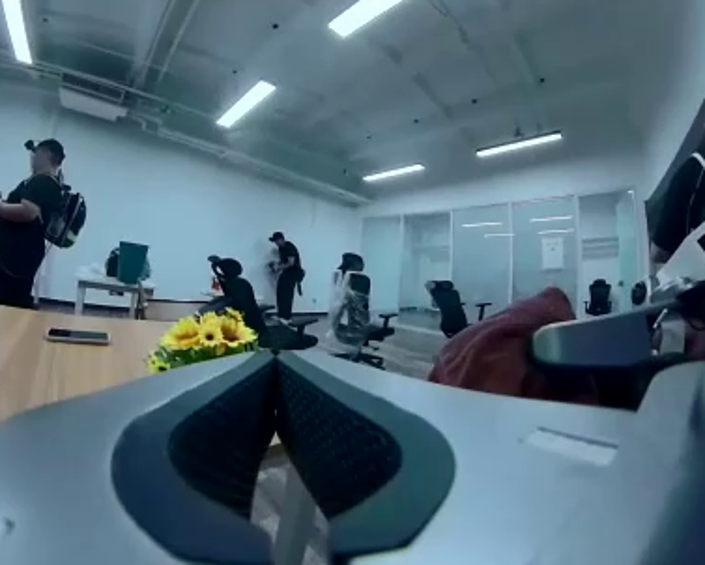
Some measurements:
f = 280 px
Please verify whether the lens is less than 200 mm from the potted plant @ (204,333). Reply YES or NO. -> NO
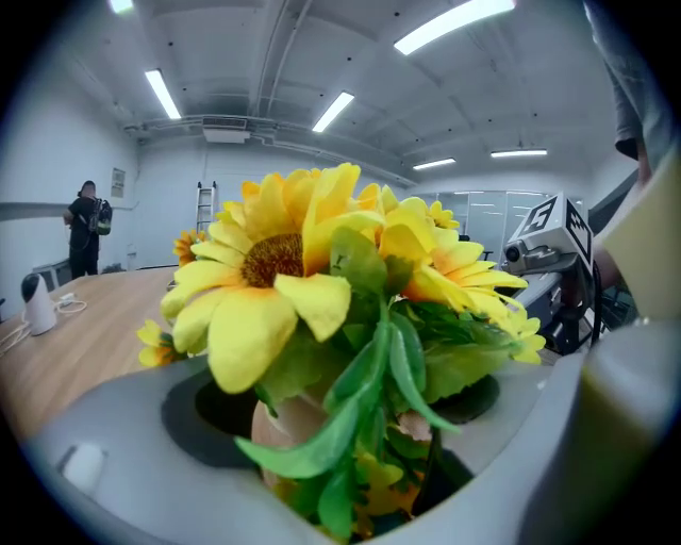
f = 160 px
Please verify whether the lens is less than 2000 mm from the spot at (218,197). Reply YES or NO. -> NO
